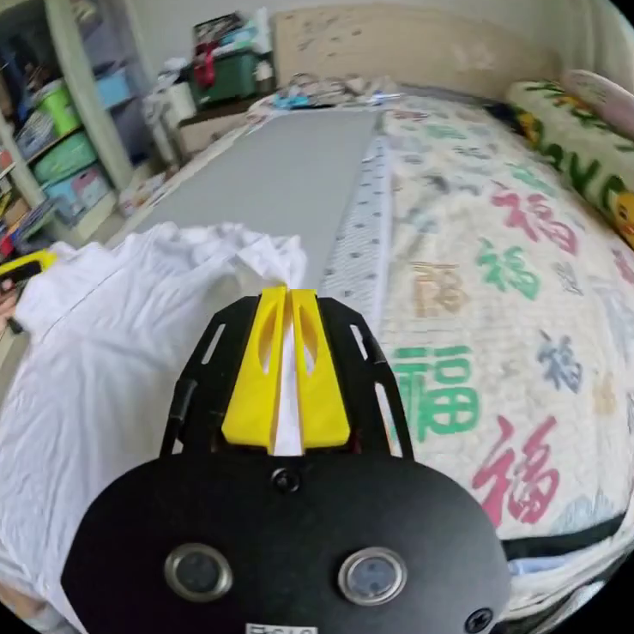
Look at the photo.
**Question:** Along the viewing direction, how far away is point [256, 123] (meters)? Tell me briefly.
**Answer:** Approximately 1.053 m.

**Question:** Along the viewing direction, how far away is point [368, 232] (meters)? Tell me briefly.
**Answer:** Approximately 0.459 m.

**Question:** Along the viewing direction, how far away is point [87, 234] (meters)? Tell me briefly.
**Answer:** Approximately 1.708 m.

**Question:** Along the viewing direction, how far away is point [268, 116] (meters)? Tell me briefly.
**Answer:** Approximately 1.134 m.

**Question:** Along the viewing direction, how far away is point [466, 122] (meters)? Tell me briefly.
**Answer:** Approximately 0.938 m.

**Question:** Along the viewing direction, how far away is point [117, 196] (meters)? Tell me briefly.
**Answer:** Approximately 1.945 m.

